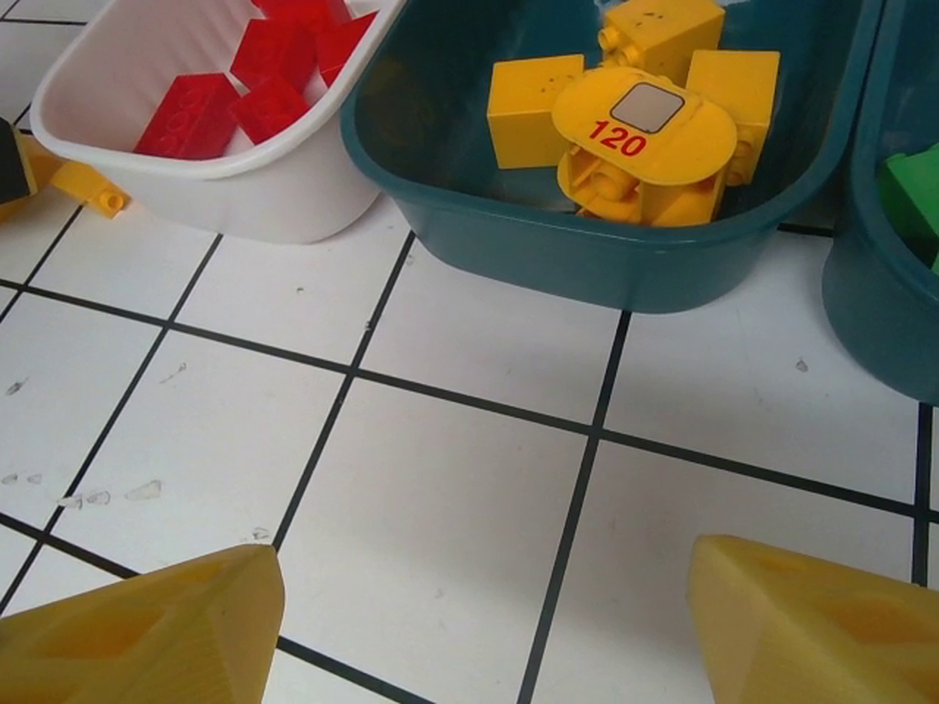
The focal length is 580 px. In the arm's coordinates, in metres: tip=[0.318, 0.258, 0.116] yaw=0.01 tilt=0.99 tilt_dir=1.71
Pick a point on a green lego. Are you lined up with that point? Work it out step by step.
Green lego: at (913, 189)
Going straight down, the gripper lands at: (546, 625)
Offset right in the image ≈ 0.140 m
Offset up in the image ≈ 0.132 m
Image right, in the arm's axes = (cos(yaw), sin(yaw)) = (cos(0.01), sin(0.01)) = (1.000, 0.010)
Image up, in the arm's axes = (-sin(yaw), cos(yaw)) = (-0.010, 1.000)
Move = offset right × image right + offset up × image up = 0.140 × (1.000, 0.010) + 0.132 × (-0.010, 1.000) = (0.139, 0.133) m
Target = tip + move = (0.318, 0.258) + (0.139, 0.133) = (0.457, 0.391) m
Length of the move = √(0.139² + 0.133²) = 0.192 m
Lined up (within 0.02 m)? 0.192 ≥ 0.02, so no
